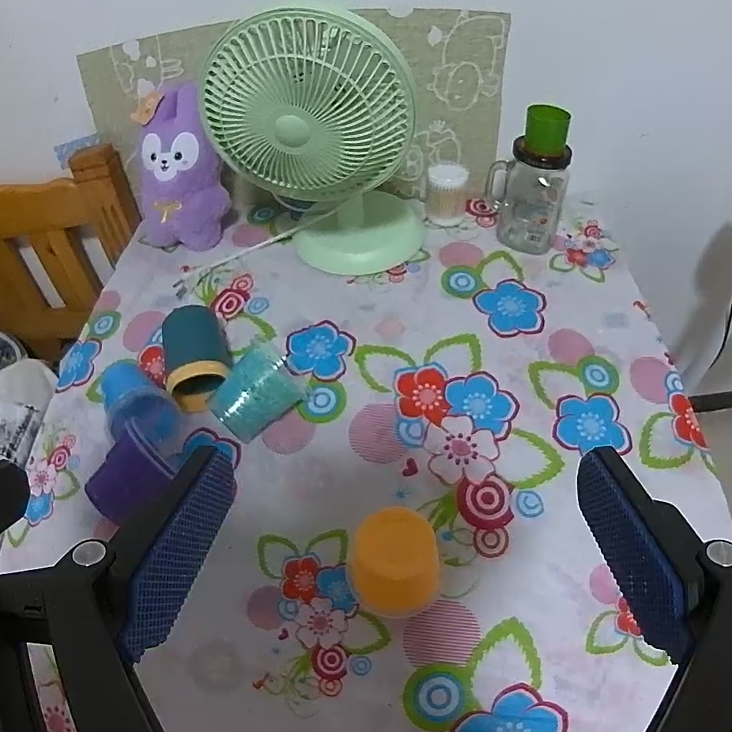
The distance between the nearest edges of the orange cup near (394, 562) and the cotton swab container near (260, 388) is 151 mm.
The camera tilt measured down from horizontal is 52 deg.
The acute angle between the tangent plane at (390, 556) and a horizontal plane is 1 deg.
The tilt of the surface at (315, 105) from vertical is 3 deg.
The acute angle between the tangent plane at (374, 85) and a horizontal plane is 80 deg.
